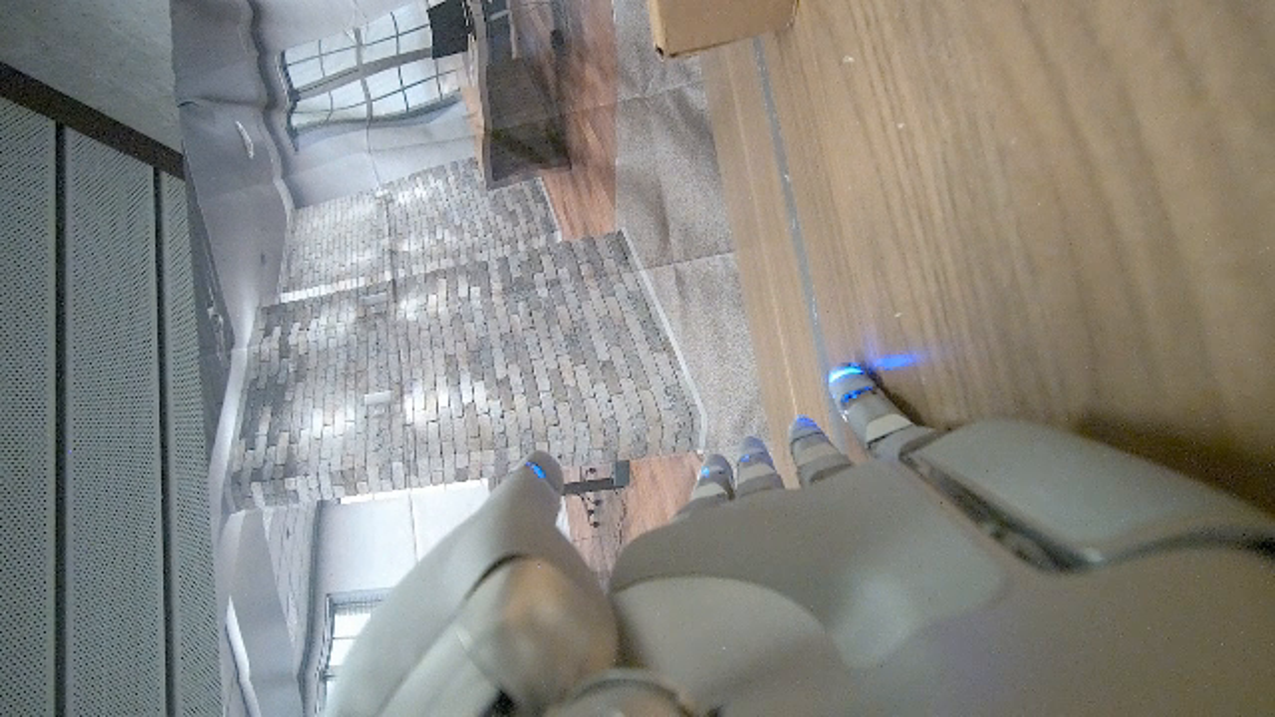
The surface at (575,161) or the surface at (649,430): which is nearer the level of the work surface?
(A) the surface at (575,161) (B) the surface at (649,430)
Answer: B
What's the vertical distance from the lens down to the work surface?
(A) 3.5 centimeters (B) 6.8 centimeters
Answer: B
